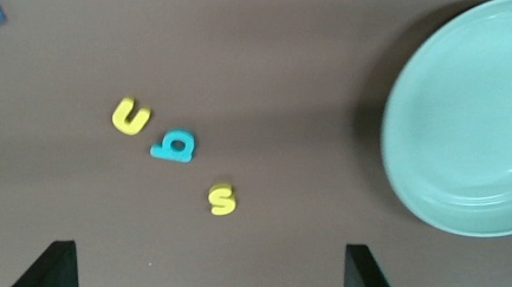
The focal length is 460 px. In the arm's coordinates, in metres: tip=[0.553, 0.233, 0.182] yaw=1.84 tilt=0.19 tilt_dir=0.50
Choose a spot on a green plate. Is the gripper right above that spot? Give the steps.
Green plate: at (500, 126)
Spot straight below the gripper: (217, 92)
Gap right in the picture ≈ 0.227 m
Gap up in the picture ≈ -0.035 m
Picture right, in the arm's axes = (cos(yaw), sin(yaw)) = (cos(1.84), sin(1.84)) = (-0.266, 0.964)
Picture up, in the arm's axes = (-sin(yaw), cos(yaw)) = (-0.964, -0.266)
Move = gap right * picture right + gap up * picture up = 0.227 * (-0.266, 0.964) + (-0.035) * (-0.964, -0.266) = (-0.027, 0.228) m
New position = tip + move = (0.553, 0.233) + (-0.027, 0.228) = (0.526, 0.461) m
Length of the move = sqrt((-0.027)^2 + 0.228^2) = 0.230 m
Lined up (within 0.02 m)? 0.230 >= 0.02, so no
